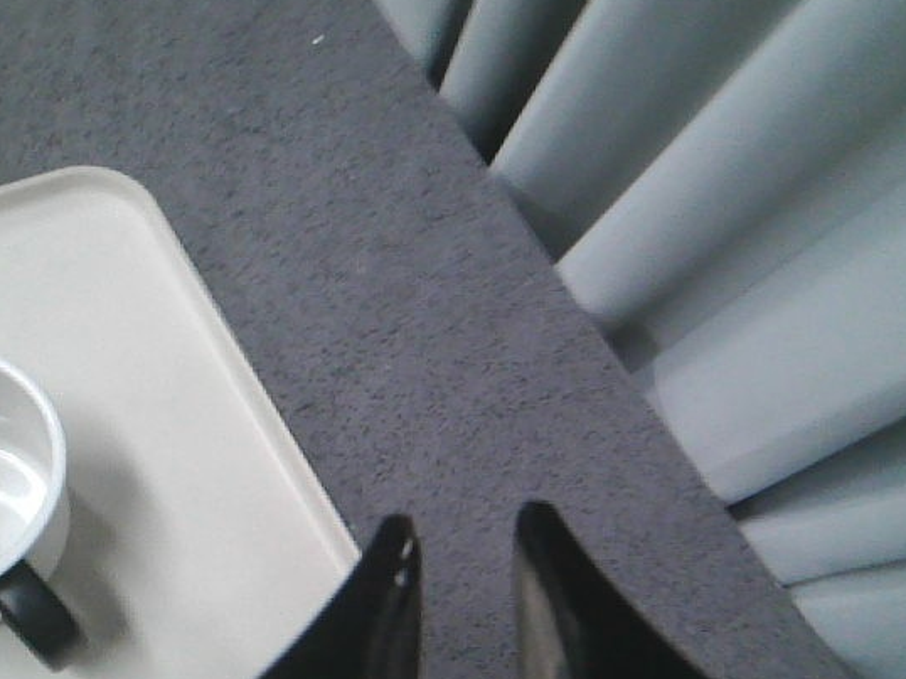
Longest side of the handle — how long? 0.038 m
